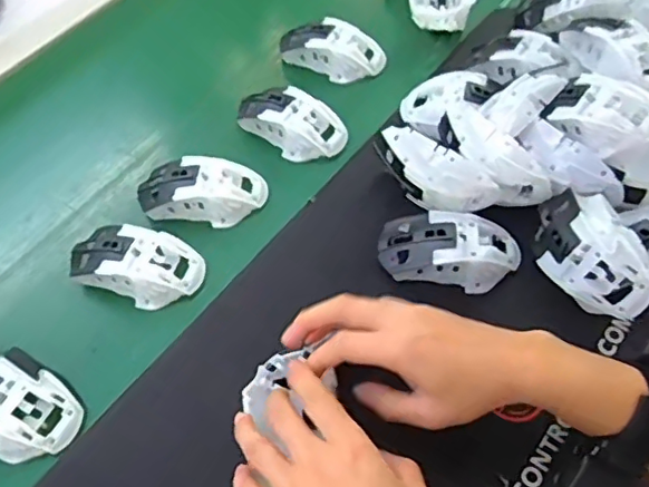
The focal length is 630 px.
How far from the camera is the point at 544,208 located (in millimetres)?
523

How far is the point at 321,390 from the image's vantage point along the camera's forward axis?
38.4cm

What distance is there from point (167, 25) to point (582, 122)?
4.557 ft

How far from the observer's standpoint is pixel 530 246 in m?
0.52

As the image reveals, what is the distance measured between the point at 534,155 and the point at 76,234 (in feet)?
1.35

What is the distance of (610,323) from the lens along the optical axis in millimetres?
487

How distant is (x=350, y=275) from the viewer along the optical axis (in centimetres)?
55.0

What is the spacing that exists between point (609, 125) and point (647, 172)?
54 mm

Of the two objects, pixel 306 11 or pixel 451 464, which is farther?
pixel 306 11

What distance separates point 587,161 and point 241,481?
1.191 ft

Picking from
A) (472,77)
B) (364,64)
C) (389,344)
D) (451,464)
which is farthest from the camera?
(364,64)

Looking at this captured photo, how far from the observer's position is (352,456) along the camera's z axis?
35.0 cm

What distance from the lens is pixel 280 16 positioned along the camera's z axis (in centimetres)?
177.8

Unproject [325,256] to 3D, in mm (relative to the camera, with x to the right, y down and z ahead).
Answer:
(1, 12, 550)

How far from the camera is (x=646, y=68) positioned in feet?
1.89

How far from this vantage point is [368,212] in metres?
0.57

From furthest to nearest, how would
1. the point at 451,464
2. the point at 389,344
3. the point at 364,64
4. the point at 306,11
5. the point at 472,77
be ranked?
1. the point at 306,11
2. the point at 364,64
3. the point at 472,77
4. the point at 451,464
5. the point at 389,344

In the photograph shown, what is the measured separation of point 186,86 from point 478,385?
1489 millimetres

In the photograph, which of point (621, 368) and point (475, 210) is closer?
point (621, 368)

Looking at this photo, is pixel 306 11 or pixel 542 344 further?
pixel 306 11

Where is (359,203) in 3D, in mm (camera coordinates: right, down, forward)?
(32, -37, 576)

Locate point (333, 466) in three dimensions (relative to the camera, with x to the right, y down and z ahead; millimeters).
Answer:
(5, 126, 349)
